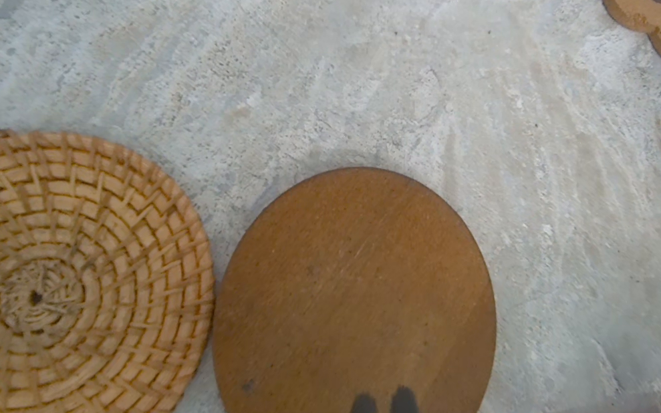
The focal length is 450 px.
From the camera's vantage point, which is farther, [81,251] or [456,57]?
[456,57]

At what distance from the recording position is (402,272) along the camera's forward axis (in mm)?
177

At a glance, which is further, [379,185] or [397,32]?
[397,32]

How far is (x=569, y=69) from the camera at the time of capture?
22.3 centimetres

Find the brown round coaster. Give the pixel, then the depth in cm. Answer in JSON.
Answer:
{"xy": [351, 303], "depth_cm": 17.1}

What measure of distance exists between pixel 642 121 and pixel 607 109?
0.078 feet

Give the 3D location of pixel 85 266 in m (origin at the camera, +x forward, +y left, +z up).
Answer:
(0.159, 0.079, -0.017)

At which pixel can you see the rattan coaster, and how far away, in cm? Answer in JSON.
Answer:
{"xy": [10, 319], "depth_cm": 15.5}

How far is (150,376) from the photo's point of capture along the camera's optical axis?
0.527ft

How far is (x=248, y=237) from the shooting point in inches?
6.58

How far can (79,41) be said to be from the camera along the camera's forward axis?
174 mm

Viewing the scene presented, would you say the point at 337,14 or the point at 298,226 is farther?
the point at 337,14

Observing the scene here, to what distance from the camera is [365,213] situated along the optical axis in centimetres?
17.7

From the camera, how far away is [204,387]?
16.9 centimetres

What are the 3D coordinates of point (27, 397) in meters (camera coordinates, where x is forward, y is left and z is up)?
(0.153, 0.091, -0.053)

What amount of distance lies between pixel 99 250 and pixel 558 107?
210 mm

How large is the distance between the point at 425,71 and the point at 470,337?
0.364 feet

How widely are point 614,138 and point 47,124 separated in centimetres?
25.6

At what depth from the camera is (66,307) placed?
15.8cm
